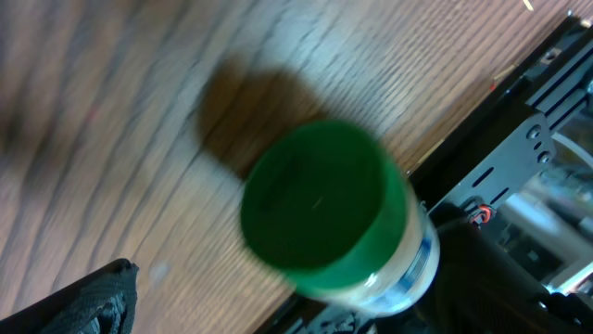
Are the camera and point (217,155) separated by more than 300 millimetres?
No.

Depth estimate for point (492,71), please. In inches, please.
About 6.9 inches.

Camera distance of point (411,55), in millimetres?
About 144 millimetres.

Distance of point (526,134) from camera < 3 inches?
No.

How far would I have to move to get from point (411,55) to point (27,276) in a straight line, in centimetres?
About 20.2 centimetres.

